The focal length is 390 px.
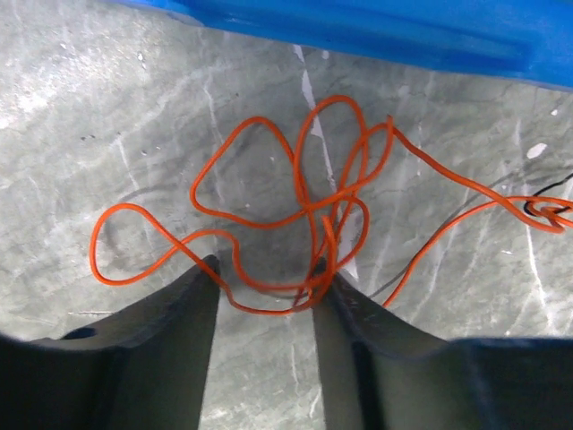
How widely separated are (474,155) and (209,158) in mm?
103

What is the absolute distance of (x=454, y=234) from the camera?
6.55 inches

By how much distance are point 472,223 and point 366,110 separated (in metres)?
0.071

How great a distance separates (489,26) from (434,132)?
0.069 m

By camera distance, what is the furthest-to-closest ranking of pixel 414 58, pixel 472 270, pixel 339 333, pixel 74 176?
pixel 472 270 > pixel 74 176 > pixel 414 58 > pixel 339 333

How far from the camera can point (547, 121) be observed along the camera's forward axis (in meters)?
0.153

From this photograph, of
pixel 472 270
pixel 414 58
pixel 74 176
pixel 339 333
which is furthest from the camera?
pixel 472 270

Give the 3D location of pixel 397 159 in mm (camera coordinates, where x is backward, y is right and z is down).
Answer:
(-148, 42, -21)

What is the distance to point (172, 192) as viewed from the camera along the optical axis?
13.8cm

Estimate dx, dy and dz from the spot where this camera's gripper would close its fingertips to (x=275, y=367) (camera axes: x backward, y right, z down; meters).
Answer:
(-0.030, 0.003, 0.053)

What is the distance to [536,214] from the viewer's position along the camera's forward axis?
0.557 feet

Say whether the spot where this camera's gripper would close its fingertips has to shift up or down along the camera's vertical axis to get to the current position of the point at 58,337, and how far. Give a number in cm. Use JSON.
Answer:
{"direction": "down", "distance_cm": 3.1}

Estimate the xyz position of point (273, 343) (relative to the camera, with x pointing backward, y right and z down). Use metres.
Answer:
(-0.173, -0.006, 0.058)

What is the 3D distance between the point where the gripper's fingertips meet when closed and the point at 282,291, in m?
0.020

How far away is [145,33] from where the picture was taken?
0.117 m

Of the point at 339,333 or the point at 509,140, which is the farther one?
the point at 509,140

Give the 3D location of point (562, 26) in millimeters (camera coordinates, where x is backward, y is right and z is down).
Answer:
(-81, 58, -39)

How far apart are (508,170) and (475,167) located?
1.6 cm

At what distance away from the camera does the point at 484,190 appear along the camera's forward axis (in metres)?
0.159

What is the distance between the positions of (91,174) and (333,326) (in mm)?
98

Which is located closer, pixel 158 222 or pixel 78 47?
pixel 78 47

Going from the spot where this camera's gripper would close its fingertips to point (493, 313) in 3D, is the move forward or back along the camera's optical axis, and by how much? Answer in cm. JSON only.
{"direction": "forward", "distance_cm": 4.0}

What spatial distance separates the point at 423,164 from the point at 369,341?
99mm

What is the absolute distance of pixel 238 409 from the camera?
185mm

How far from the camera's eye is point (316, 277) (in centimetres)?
12.2

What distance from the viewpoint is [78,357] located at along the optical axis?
0.142 ft

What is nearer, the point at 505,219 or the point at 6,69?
the point at 6,69
